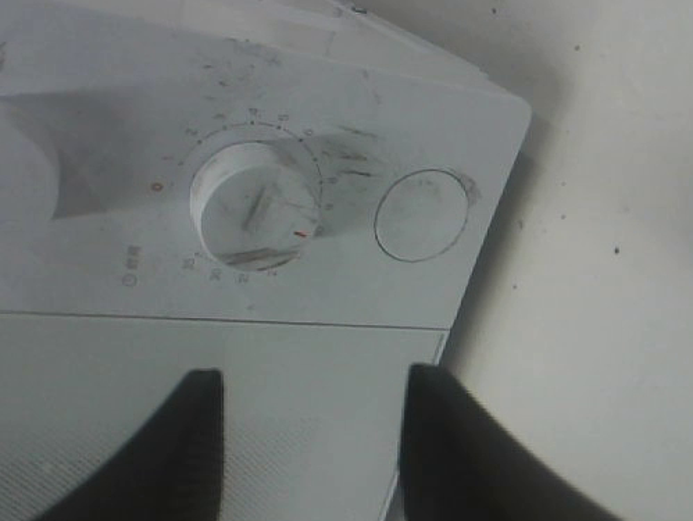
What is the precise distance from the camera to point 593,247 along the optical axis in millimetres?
230

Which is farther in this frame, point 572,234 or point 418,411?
point 572,234

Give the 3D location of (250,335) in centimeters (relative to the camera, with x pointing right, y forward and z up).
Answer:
(-3.4, 24.5, -2.7)

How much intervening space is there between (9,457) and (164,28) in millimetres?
155

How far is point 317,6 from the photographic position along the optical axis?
13.58 inches

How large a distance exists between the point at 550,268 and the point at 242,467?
0.140m

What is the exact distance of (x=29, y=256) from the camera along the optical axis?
20.5 centimetres

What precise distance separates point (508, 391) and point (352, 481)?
8.1cm

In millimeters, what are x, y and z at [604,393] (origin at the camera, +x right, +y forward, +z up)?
(79, 219, -41)

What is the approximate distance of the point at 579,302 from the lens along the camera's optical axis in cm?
23.3

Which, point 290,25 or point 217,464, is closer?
point 217,464

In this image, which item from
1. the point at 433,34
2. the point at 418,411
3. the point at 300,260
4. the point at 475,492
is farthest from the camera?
the point at 433,34

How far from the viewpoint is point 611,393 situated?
0.217m

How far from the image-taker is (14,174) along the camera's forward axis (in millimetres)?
178

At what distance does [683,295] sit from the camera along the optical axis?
0.196m

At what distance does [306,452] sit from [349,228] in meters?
0.101

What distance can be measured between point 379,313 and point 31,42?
0.481 feet

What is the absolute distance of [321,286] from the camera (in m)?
0.245

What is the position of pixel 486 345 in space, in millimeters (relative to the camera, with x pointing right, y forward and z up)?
(55, 277, -33)

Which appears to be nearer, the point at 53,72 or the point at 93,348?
the point at 53,72

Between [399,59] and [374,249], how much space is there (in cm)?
6.9

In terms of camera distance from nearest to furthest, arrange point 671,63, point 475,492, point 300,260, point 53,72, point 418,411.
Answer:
point 475,492 < point 418,411 < point 53,72 < point 671,63 < point 300,260

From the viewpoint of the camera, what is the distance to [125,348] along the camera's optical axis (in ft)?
0.760
